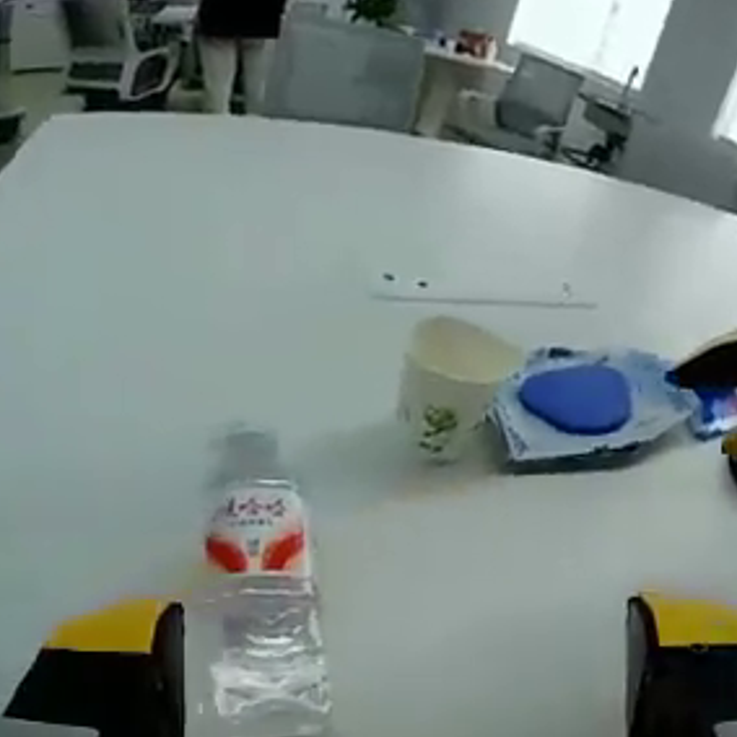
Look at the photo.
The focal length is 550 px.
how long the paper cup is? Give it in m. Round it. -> 0.08 m end to end.
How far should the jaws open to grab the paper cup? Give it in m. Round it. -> 0.06 m, roughly.
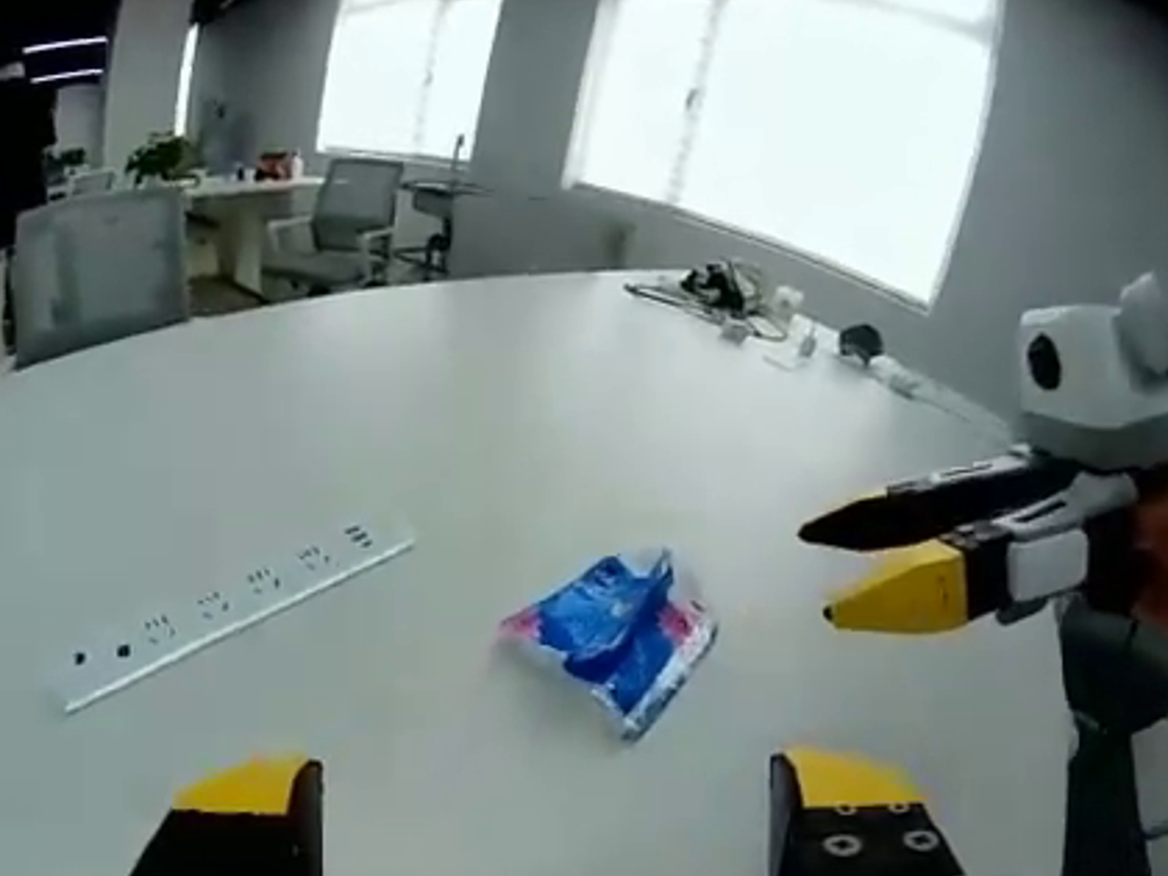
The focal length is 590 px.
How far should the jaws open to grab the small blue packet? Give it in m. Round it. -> 0.11 m, roughly.
